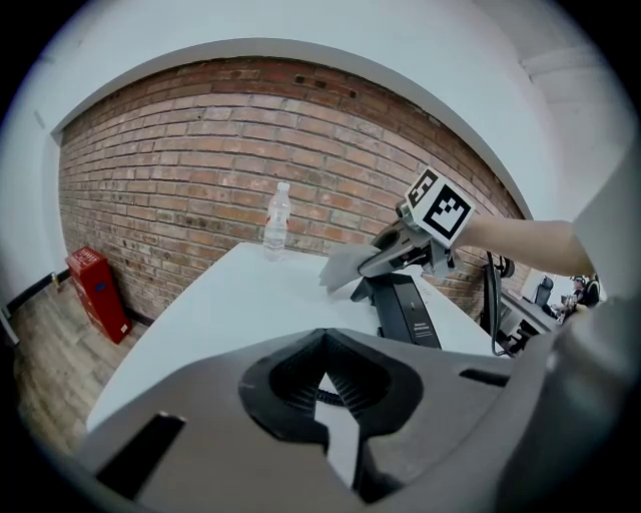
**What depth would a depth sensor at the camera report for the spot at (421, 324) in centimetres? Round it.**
23

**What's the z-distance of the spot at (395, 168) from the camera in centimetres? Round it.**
50

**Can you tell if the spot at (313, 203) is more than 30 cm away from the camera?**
Yes

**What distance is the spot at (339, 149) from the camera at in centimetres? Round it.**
46

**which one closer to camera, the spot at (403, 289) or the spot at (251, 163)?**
spot at (403, 289)

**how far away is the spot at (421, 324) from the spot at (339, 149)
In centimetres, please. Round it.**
56

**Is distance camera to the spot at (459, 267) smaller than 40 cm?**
Yes

